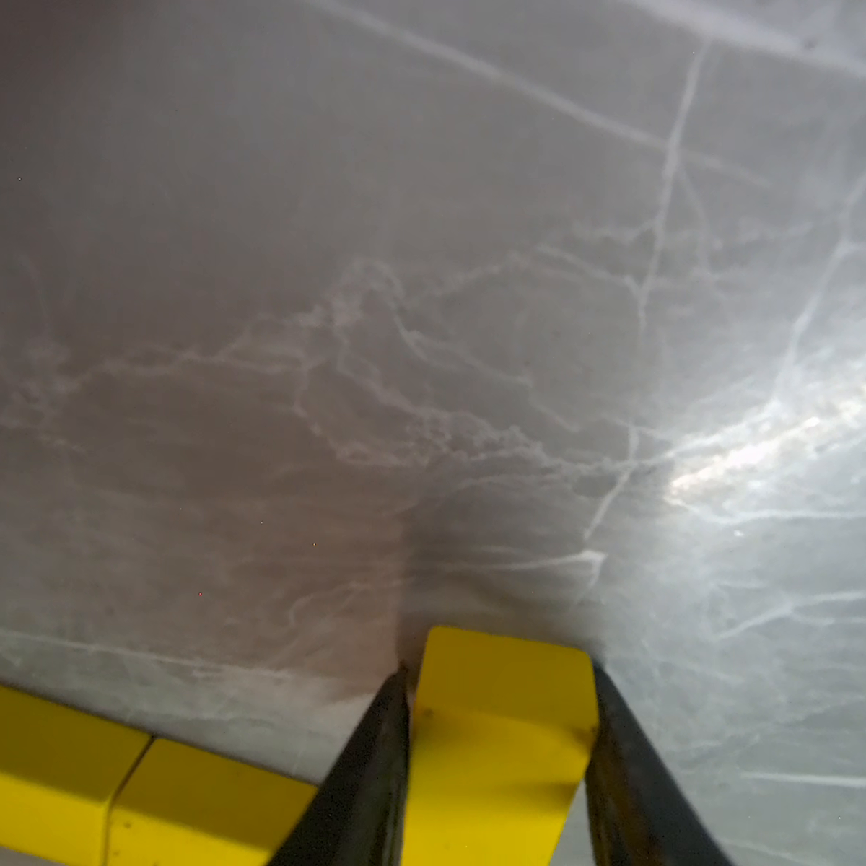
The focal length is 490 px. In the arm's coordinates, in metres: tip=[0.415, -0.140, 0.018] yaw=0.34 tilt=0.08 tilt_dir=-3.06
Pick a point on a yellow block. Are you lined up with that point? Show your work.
Yellow block: pixel (497, 750)
Spot straight below the gripper: (500, 700)
Offset right in the image: about 0.000 m
Offset up in the image: about 0.003 m
Image right, in the arm's axes = (cos(yaw), sin(yaw)) = (cos(0.34), sin(0.34)) = (0.943, 0.333)
Image up, in the arm's axes = (-sin(yaw), cos(yaw)) = (-0.333, 0.943)
Move = offset right * image right + offset up * image up = 0.000 * (0.943, 0.333) + 0.003 * (-0.333, 0.943) = (-0.001, 0.003) m
Goal = tip + move = (0.415, -0.140) + (-0.001, 0.003) = (0.414, -0.137) m
Distance to move = sqrt((-0.001)^2 + 0.003^2) = 0.003 m
Lined up (within 0.02 m)? 0.003 < 0.02, so yes
